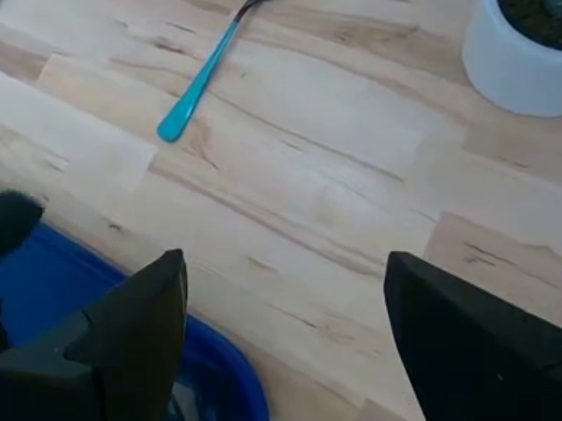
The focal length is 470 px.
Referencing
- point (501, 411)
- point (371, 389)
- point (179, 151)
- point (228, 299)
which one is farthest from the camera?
point (179, 151)

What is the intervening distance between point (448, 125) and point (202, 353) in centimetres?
23.4

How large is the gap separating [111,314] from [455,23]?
1.152 ft

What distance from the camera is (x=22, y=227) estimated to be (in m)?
0.27

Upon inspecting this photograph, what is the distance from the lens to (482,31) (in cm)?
29.2

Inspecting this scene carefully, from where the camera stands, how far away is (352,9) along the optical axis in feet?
1.21

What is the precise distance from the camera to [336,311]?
0.33 m

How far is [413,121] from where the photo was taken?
1.120 ft

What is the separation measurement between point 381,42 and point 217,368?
10.45 inches

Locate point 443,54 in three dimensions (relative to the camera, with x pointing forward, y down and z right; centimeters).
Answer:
(34.7, -11.3, 11.7)

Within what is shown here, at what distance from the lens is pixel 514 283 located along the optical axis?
307 mm

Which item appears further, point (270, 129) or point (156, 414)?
point (270, 129)

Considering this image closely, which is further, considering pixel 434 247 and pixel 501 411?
pixel 434 247

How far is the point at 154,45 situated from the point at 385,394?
0.33 meters

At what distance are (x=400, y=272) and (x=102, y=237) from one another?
32.1 cm

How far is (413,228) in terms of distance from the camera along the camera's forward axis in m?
0.33

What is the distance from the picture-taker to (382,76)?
0.35 m

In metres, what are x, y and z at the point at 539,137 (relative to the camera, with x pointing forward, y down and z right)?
(0.322, -0.049, 0.170)

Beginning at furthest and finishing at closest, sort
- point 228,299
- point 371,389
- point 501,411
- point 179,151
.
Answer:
point 179,151
point 228,299
point 371,389
point 501,411

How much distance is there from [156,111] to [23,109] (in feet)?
0.45

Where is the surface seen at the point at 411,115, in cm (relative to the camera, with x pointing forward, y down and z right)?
(34.2, -6.8, 9.3)

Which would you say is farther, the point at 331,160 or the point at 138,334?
the point at 331,160

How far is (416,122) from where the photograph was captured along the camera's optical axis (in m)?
0.34
